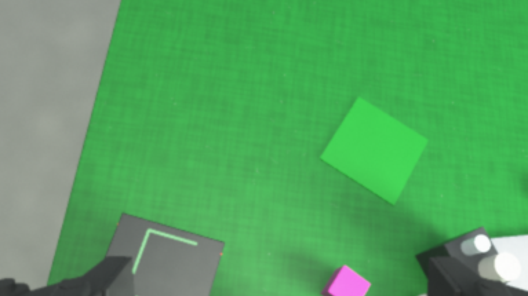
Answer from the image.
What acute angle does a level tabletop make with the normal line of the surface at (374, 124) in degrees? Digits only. 90
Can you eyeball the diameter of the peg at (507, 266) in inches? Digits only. 1.0
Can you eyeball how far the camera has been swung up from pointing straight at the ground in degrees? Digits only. 23
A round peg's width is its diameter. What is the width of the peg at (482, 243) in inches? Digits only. 0.6
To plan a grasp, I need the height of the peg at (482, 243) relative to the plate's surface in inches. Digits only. 1.0
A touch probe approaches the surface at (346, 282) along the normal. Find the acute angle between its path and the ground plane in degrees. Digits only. 90
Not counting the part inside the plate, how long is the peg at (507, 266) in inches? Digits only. 1.2
